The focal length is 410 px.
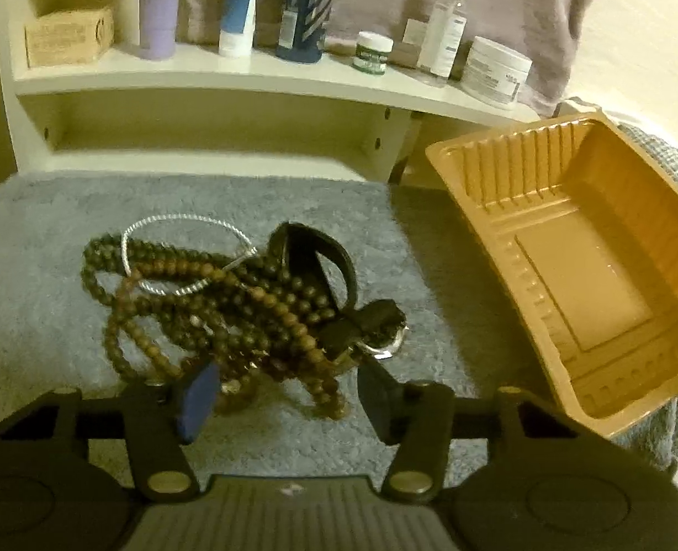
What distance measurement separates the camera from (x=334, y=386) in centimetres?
19.6

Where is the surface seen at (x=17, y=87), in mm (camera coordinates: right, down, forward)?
(-235, -142, 213)

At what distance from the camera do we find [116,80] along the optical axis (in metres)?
0.241

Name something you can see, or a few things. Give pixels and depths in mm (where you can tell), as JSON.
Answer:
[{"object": "grey mat", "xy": [25, 301], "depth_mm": 196}, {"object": "black-strapped watch", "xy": [378, 326], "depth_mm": 210}, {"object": "small cardboard box", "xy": [70, 35], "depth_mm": 220}, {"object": "cream shelf", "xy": [213, 80], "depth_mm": 264}, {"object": "orange plastic tray", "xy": [483, 224], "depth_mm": 275}, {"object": "silver bangle", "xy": [186, 224]}]

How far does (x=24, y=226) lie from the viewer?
0.770 ft

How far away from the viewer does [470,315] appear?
280mm

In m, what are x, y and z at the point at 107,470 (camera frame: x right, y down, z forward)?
(-0.103, 0.091, 0.151)

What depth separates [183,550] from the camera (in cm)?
4.3

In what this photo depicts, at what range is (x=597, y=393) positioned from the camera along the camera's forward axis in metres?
0.240

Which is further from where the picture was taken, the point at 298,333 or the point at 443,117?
the point at 443,117

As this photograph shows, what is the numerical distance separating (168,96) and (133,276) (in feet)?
0.731

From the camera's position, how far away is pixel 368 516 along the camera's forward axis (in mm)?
53

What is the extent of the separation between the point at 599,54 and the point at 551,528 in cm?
62.2

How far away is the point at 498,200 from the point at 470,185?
38mm

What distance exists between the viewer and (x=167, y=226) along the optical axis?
270 millimetres

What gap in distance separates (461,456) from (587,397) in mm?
113

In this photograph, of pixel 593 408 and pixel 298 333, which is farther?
pixel 593 408

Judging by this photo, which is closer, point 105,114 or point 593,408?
point 593,408
